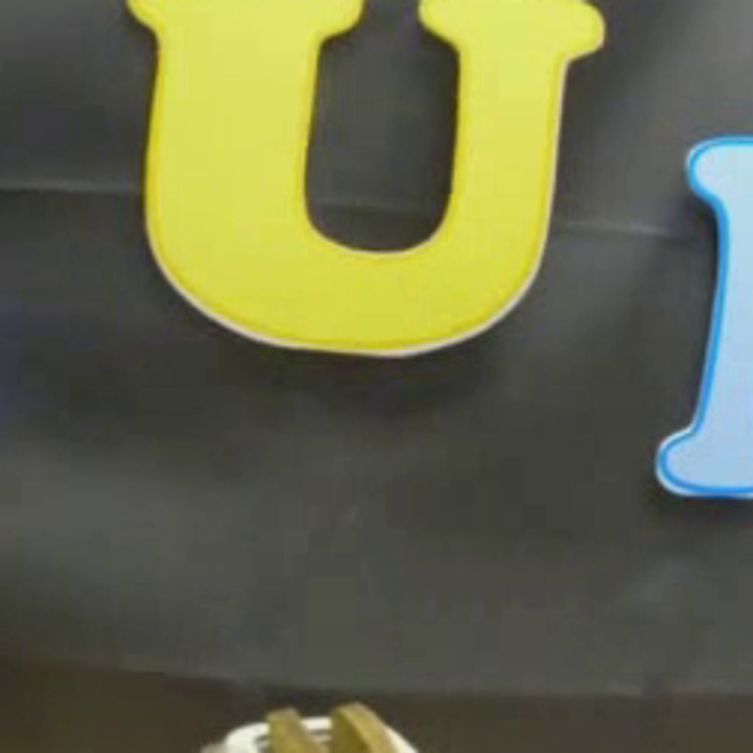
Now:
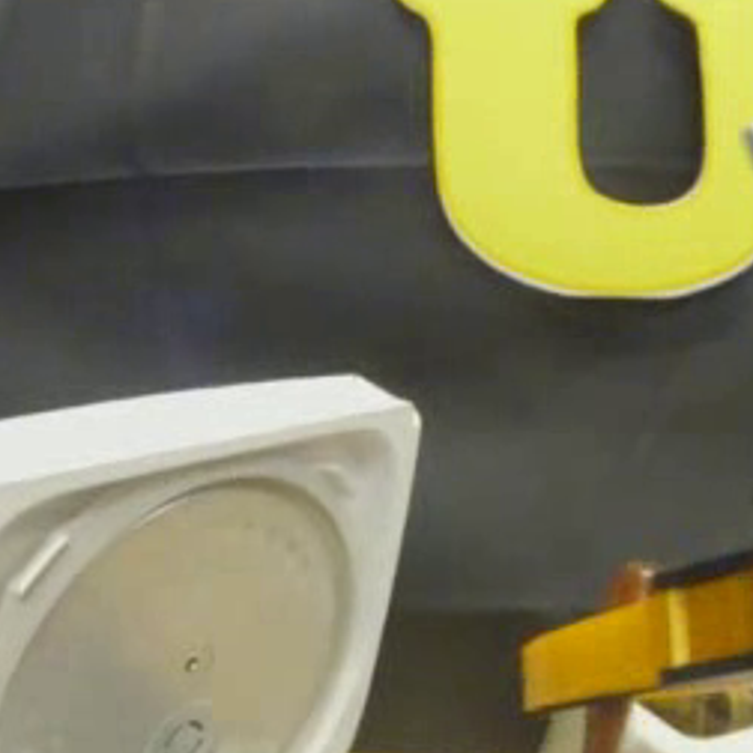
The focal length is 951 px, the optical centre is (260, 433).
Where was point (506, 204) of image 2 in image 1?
[217, 241]
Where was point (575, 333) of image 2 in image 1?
[287, 387]
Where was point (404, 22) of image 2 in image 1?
[133, 34]
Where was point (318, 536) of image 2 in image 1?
out of view
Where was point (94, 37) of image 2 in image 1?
out of view
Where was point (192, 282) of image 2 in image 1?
out of view
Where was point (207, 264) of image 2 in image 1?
out of view
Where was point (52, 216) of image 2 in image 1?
out of view
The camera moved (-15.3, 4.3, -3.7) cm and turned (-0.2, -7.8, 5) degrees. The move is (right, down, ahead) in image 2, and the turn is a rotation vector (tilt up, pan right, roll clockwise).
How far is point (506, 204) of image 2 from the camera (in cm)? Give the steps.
Same point in image 1: (217, 241)
Lens distortion: too large to triangulate
Estimated depth ≈ 74.4 cm
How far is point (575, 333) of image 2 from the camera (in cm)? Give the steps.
Same point in image 1: (287, 387)
Lens distortion: too large to triangulate
Estimated depth ≈ 76.0 cm
